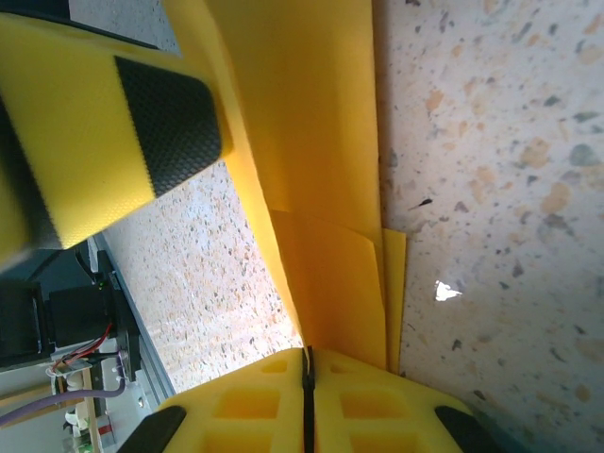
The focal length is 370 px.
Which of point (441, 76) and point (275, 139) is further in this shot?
point (275, 139)

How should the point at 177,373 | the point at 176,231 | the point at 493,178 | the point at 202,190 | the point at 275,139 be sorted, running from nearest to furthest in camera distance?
the point at 493,178 < the point at 275,139 < the point at 202,190 < the point at 176,231 < the point at 177,373

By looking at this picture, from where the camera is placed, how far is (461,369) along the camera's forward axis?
6.8 cm

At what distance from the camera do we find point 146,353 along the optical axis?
13.34 inches

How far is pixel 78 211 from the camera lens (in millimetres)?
83

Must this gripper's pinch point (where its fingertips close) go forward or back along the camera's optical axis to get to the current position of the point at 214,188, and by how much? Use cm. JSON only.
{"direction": "forward", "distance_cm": 6.2}

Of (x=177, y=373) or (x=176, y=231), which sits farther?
(x=177, y=373)

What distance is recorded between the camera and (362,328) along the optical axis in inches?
3.30

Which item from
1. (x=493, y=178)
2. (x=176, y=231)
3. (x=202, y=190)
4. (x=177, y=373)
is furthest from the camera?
(x=177, y=373)

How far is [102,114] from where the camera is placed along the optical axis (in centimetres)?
7.3

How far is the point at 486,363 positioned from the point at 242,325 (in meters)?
0.10

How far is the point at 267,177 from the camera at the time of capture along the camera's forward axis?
3.58 inches

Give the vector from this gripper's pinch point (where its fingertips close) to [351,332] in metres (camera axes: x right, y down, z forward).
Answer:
(0.010, -0.011, -0.007)

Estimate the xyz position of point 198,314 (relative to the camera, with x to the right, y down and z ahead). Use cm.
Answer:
(-5.5, 4.4, 19.3)

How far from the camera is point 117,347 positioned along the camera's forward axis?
45.2 centimetres

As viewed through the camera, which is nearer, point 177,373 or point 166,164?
point 166,164

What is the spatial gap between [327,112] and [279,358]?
5.5 cm

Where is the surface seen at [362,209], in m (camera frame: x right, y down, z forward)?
(0.013, -0.005, 0.079)

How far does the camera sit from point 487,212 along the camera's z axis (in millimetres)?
60

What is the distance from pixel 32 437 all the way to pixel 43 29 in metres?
2.85

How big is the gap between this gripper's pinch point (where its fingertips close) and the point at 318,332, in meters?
0.009

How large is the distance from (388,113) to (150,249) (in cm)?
23.8

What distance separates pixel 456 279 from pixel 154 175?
0.206 ft

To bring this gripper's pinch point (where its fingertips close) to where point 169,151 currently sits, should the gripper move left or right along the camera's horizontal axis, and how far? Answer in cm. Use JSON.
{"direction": "left", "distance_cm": 2.8}

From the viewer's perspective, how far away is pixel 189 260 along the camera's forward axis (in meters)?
0.20

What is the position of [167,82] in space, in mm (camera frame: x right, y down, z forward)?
(-26, -28, 69)
